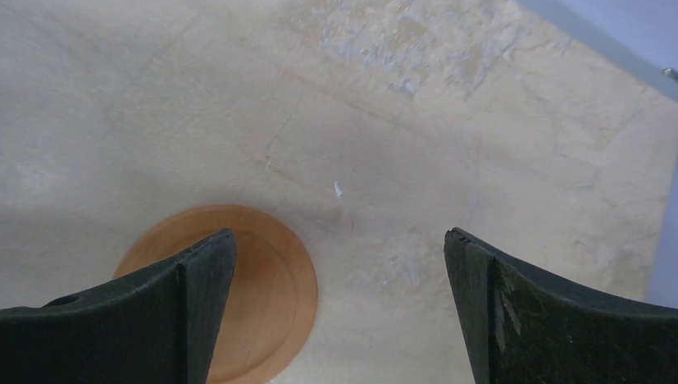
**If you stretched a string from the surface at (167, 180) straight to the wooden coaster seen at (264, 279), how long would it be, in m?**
Roughly 0.062 meters in a straight line.

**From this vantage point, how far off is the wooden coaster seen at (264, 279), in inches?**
It's about 6.6 inches away.

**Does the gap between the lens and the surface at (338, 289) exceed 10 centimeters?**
yep

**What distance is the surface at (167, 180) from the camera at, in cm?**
The camera is 15.5 centimeters from the surface at (167, 180).

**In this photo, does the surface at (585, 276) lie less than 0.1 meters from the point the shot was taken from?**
nope

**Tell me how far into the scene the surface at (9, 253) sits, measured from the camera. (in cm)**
It's about 13.6 centimeters away.

